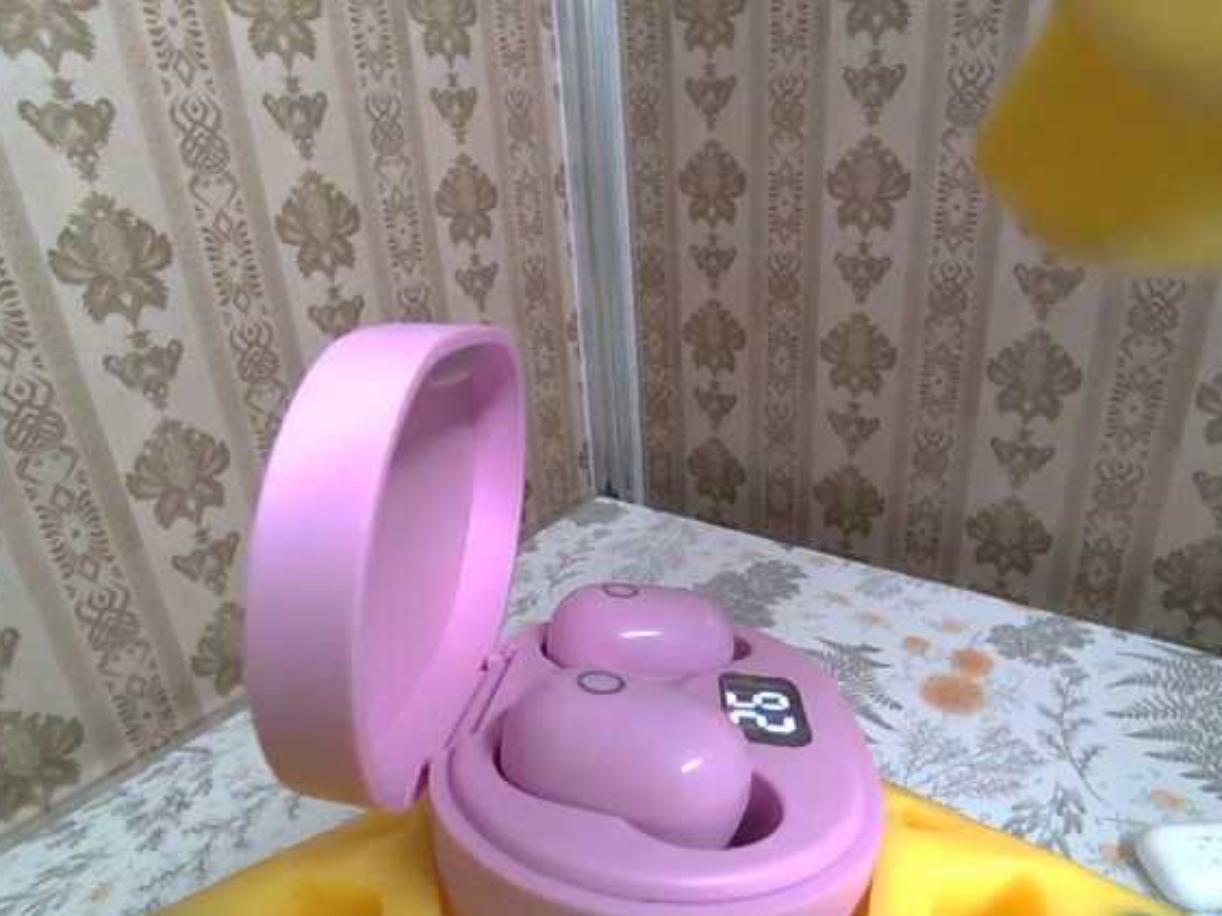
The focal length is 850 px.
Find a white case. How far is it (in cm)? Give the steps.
Pixel: (1216, 864)
Opposite edges: (1208, 821), (1212, 912)
Span in the image = sqrt((1212 - 1208)^2 + (912 - 821)^2) = 91 px
Real span ≈ 4.5 cm
Depth = focal length * real span / span in the image = 850 * 4.5 / 91 = 42.0 cm
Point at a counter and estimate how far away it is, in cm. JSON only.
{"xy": [1066, 717], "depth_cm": 52.7}
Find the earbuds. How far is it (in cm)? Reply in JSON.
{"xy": [628, 754], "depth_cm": 6.5}
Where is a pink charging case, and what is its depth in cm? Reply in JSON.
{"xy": [587, 891], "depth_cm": 5.8}
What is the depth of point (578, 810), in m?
0.063
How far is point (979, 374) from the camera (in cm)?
65.9
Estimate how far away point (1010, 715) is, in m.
0.532
